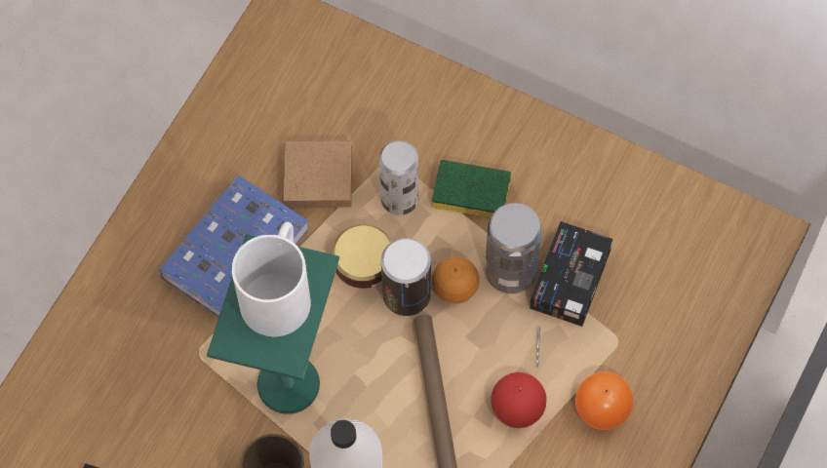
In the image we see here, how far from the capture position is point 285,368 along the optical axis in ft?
7.850

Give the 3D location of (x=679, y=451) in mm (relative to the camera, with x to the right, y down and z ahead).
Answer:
(353, 289, 2642)

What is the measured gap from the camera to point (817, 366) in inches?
87.39

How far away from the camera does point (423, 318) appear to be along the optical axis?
8.840 feet

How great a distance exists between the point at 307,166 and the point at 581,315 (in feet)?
1.450

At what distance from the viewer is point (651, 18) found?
2.751m

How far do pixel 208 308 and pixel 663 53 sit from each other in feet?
2.408

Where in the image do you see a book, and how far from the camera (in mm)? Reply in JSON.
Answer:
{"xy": [222, 239], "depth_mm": 2744}

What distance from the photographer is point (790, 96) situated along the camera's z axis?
9.008 ft

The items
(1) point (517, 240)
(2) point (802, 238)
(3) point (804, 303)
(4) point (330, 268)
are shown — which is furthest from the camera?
(3) point (804, 303)

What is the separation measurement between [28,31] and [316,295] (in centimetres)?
145.2

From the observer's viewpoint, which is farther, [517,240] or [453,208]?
[453,208]

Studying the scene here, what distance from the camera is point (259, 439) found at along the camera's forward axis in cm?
257.5

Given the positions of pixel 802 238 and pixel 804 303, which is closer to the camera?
pixel 802 238

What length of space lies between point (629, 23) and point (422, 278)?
19.23 inches

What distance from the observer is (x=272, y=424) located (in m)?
2.663

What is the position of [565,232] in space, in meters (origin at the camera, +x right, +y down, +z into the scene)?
(0.208, -0.002, 2.731)

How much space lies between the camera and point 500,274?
8.791ft

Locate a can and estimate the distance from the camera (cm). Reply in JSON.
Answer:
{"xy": [399, 177], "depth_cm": 267.5}
